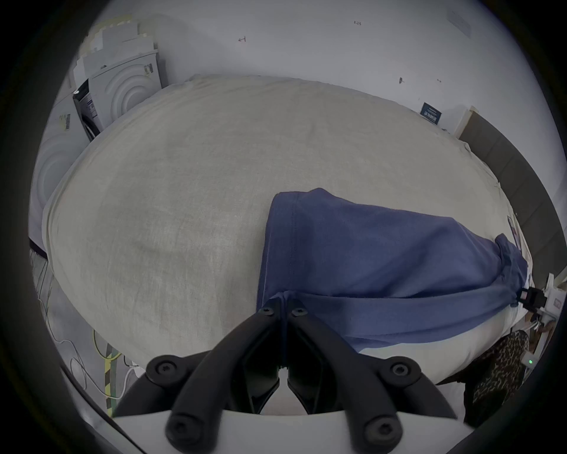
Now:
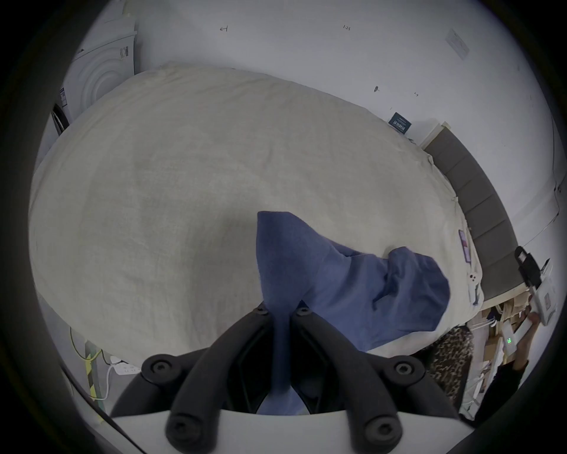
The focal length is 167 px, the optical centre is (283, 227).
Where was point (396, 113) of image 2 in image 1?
[425, 104]
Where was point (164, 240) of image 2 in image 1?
[193, 205]
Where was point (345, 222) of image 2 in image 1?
[407, 192]
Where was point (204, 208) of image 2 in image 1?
[244, 172]
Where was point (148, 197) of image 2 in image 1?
[179, 167]
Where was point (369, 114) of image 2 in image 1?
[400, 106]
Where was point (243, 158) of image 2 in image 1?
[285, 131]
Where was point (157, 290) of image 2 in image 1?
[174, 263]
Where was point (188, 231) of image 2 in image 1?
[223, 194]
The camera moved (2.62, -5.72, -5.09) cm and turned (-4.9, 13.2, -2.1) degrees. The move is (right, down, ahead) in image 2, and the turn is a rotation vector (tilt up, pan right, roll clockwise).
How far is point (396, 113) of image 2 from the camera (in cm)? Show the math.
Same point in image 1: (425, 104)
Lens distortion: too large to triangulate
Estimated depth: about 81.6 cm
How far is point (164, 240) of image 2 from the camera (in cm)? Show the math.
Same point in image 1: (193, 205)
Lens distortion: too large to triangulate
Estimated depth: about 18.4 cm
